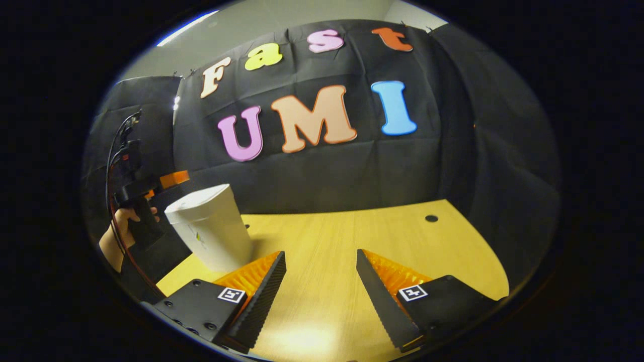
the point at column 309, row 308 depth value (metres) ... 0.285
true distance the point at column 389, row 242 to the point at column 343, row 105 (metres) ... 0.623
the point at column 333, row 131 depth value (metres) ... 0.649
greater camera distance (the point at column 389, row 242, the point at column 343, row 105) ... point at column 343, row 105
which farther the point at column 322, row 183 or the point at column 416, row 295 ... point at column 322, row 183
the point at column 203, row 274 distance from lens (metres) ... 0.431
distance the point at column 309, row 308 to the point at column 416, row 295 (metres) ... 0.321
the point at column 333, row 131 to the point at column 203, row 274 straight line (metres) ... 0.837
